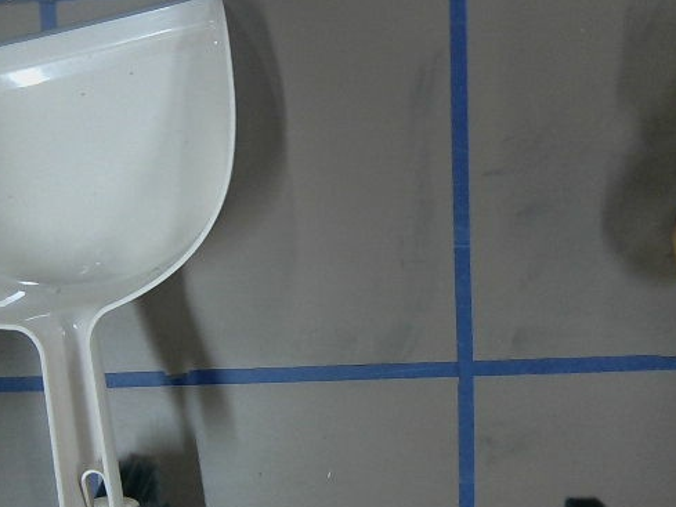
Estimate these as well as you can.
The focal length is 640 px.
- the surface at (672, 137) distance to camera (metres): 0.390
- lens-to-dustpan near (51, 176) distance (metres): 0.393
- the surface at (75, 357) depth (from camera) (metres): 0.336
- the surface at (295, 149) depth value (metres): 0.392
